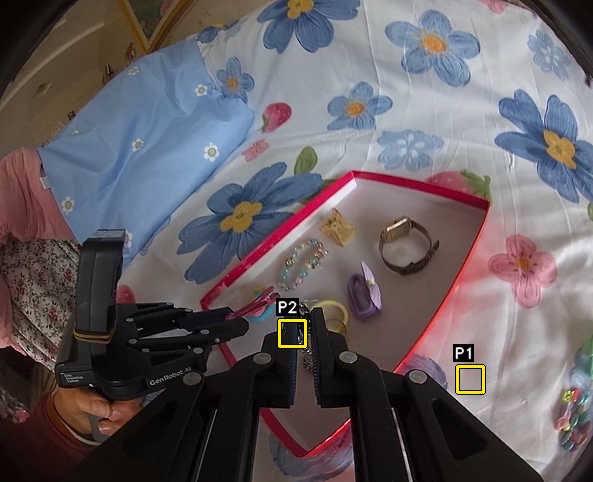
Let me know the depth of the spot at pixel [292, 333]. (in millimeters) 95 millimeters
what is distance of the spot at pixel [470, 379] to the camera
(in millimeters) 113 millimeters
